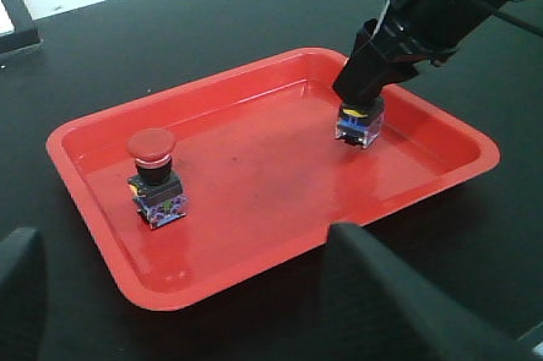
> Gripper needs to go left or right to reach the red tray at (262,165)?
right
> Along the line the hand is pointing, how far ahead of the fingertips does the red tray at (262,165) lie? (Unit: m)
about 0.394 m
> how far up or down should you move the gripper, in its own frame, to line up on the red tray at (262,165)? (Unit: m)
down by 0.174 m
